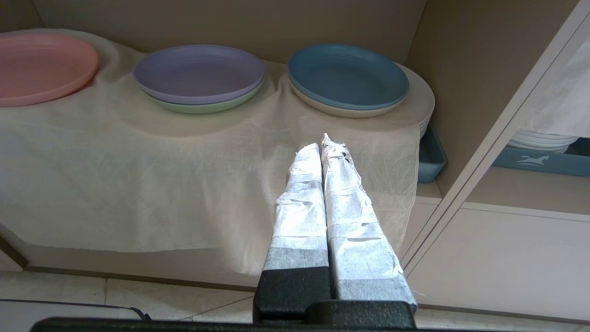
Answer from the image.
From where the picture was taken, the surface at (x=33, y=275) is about 69.2 cm away.
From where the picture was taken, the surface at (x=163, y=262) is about 62.1 cm away.
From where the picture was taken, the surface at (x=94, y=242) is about 55.2 cm away.
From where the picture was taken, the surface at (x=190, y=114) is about 41.1 cm away.
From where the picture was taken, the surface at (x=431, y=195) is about 44.9 cm away.
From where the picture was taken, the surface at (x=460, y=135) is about 41.7 cm away.
